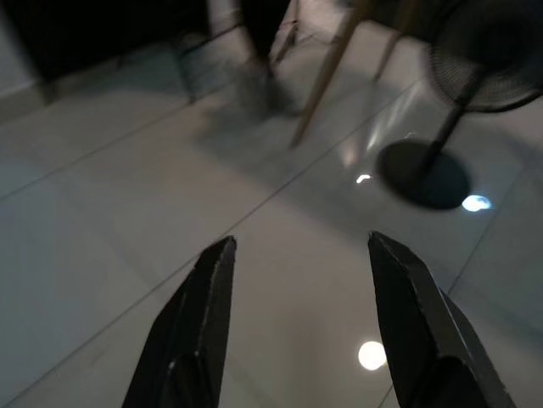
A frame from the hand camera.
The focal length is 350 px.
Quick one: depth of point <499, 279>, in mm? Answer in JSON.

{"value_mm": 923}

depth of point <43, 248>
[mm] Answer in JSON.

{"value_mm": 881}

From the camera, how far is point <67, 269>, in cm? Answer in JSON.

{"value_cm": 85.5}

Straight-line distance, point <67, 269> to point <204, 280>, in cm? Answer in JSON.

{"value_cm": 92.8}

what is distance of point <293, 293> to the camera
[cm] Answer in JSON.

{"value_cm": 85.9}

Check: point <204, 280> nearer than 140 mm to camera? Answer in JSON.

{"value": true}

